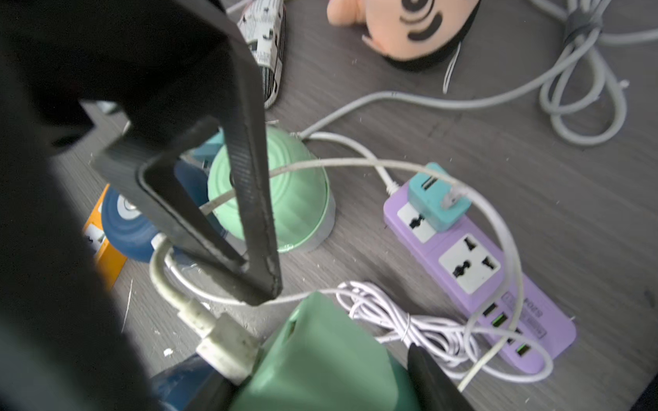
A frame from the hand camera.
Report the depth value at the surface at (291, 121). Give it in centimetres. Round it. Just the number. 32
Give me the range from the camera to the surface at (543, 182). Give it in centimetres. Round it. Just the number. 24
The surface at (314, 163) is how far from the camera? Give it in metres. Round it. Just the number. 0.17
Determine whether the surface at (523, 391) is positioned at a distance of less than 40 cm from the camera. yes
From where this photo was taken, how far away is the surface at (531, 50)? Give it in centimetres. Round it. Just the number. 27
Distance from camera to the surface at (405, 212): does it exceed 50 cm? no
